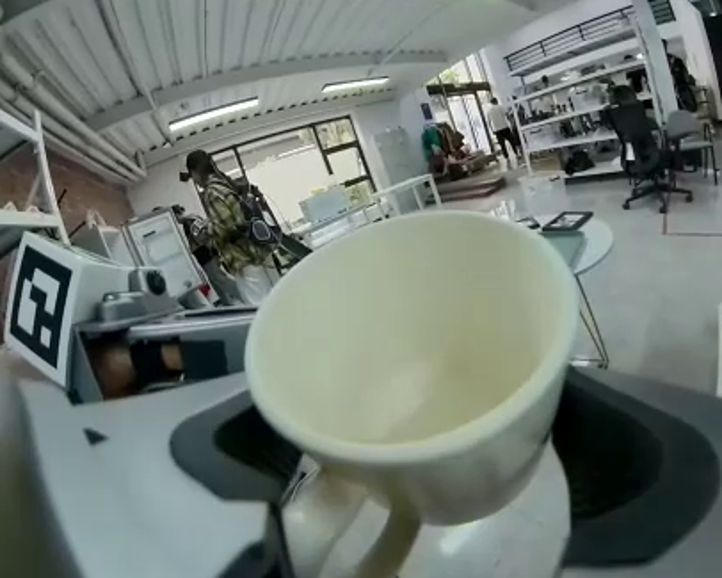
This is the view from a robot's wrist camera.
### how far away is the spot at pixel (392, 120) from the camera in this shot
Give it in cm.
Roughly 514.0 centimeters.

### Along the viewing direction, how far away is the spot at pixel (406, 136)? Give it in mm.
Roughly 5303 millimeters.

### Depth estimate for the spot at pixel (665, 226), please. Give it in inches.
Roughly 46.0 inches.

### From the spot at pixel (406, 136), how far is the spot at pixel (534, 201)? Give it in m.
Roughly 3.577 meters.

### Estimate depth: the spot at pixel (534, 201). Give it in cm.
Roughly 290.9 centimeters.

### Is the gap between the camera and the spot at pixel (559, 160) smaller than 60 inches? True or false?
False.

